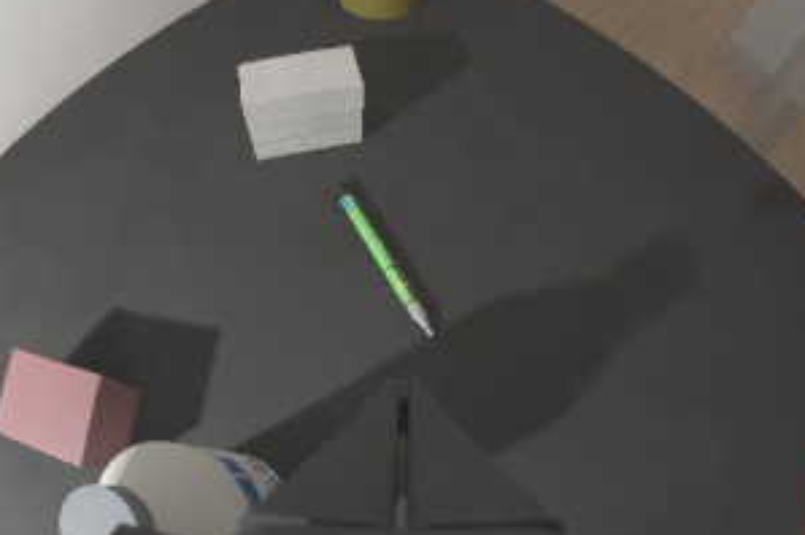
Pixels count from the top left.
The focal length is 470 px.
(1) Is the pen within 1 centimetre of the gripper's line of approach?
Solution: no
(2) Compute the distance along the gripper's forward axis from the finger tips to the pen. (in centimeters)
Solution: about 19.0 centimetres
(3) Do you know how far the fingertips are from the block at column 66, row 409, in centimeters?
Solution: about 21.7 centimetres
(4) pointing at the bottle: required horizontal and vertical move
(in centimeters)
Solution: left 8.1 centimetres, down 3.8 centimetres
(5) What's the sideways correction so the jaws line up with the block at column 301, row 101, in centimeters?
Solution: left 7.5 centimetres
(6) How far do the fingertips need to slide left or right to match up with the surface at column 722, row 441, in centimeters?
Solution: right 24.8 centimetres
(7) my fingertips and the surface at column 198, row 95: how far apart, in centimeters?
Solution: about 37.0 centimetres
(8) I'm trying to aim at the surface at column 411, row 214 — tell me the sideways and up/down shift. (in centimeters)
Solution: right 0.4 centimetres, up 4.7 centimetres
